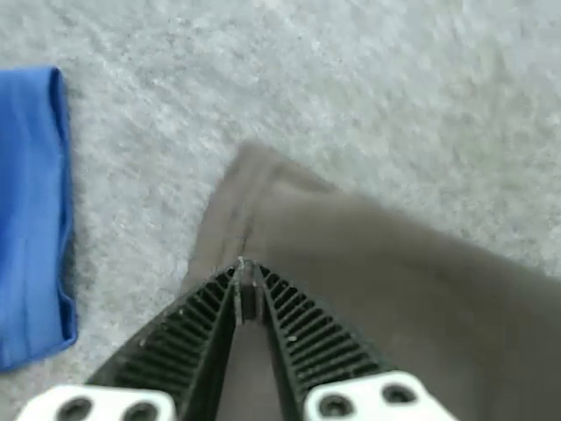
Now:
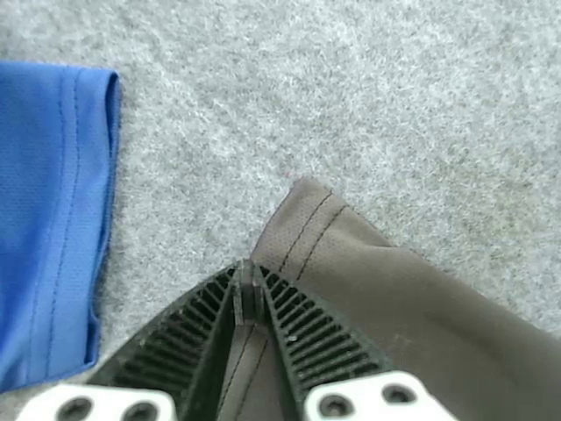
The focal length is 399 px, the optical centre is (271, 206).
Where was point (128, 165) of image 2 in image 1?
[82, 153]
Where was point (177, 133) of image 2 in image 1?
[124, 117]
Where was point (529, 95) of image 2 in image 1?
[459, 31]
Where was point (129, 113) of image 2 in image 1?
[76, 105]
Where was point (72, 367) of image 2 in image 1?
[52, 344]
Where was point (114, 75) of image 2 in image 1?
[56, 71]
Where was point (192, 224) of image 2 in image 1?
[148, 199]
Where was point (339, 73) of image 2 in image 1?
[270, 37]
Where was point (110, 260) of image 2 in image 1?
[76, 244]
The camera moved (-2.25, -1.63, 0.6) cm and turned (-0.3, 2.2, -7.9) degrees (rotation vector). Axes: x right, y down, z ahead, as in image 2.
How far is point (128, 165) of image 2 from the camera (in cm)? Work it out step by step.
Match in image 1: (82, 153)
Lens distortion: small
Corrected for the turn = (82, 153) rotated by (0.3, -2.2, 7.9) degrees = (72, 123)
Disparity in x = 72 - 128 = -56 px
Pixels from centre = 72 - 271 = -199 px
Depth = (focal length · move right - pixels from centre · move ahead) / disparity = (399 · (-2.25) - (-199) · 0.6) / (-56) = (-897.75 - (-119.4)) / (-56) = -778.35 / (-56) = 13.9 cm
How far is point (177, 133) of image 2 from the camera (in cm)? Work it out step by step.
Match in image 1: (124, 117)
Lens distortion: small
Corrected for the turn = (124, 117) rotated by (0.3, -2.2, 7.9) degrees = (120, 93)
Disparity in x = 120 - 177 = -57 px
Pixels from centre = 120 - 271 = -151 px
Depth = (focal length · move right - pixels from centre · move ahead) / disparity = (399 · (-2.25) - (-151) · 0.6) / (-57) = (-897.75 - (-90.6)) / (-57) = -807.15 / (-57) = 14.2 cm
